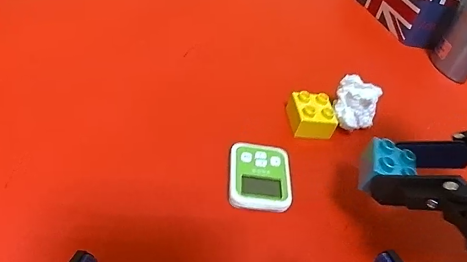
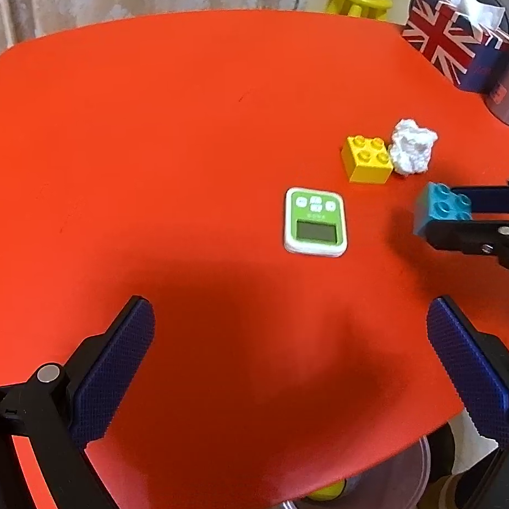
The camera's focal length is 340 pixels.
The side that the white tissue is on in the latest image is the right.
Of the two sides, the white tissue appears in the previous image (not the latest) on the right.
